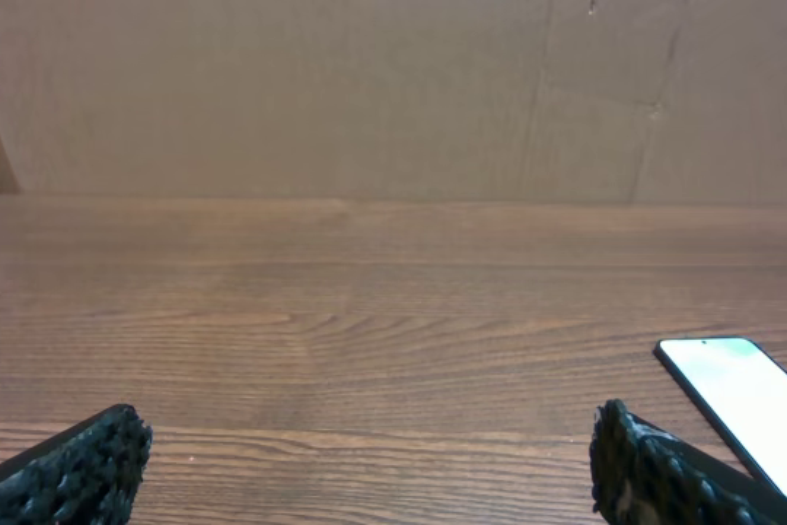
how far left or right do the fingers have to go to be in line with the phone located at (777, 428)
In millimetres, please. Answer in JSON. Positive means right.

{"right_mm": 251}

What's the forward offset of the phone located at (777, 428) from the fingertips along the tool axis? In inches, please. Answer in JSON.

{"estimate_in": 5.8}

